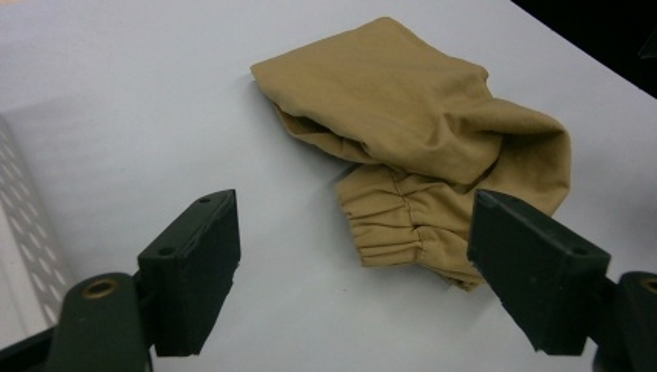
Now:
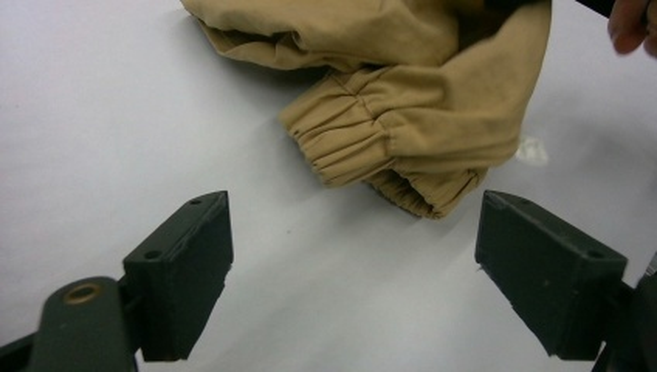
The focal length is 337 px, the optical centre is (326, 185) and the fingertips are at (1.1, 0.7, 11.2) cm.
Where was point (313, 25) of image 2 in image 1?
[381, 143]
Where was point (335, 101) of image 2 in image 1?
[386, 196]
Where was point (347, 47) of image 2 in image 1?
[407, 163]
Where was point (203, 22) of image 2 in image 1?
[278, 106]
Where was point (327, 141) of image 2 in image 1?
[373, 237]
